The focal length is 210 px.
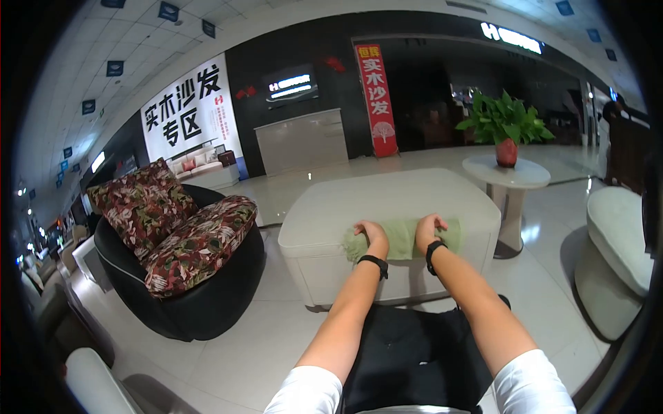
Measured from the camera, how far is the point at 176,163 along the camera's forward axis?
16.151ft

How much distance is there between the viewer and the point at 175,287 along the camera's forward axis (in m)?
0.60

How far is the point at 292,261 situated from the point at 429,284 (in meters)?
0.50

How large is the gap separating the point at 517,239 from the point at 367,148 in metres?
3.04

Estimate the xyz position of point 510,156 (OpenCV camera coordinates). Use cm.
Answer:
(91.8, -26.8, 82.7)

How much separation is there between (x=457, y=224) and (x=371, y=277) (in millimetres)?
373

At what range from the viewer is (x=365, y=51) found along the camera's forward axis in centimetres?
311.6

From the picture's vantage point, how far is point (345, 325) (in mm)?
289

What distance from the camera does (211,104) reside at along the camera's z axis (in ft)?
12.81

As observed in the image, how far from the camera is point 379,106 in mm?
3433

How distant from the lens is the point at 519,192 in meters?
0.86

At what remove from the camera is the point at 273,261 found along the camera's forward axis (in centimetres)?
130.0

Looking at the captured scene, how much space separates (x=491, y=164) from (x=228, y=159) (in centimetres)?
480.4

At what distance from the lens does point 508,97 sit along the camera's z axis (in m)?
0.71

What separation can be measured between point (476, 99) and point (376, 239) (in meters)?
1.06

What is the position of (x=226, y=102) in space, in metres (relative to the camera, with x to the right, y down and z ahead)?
(-2.586, -2.422, 3.985)

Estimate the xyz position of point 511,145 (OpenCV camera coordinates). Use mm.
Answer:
(917, -324, 801)
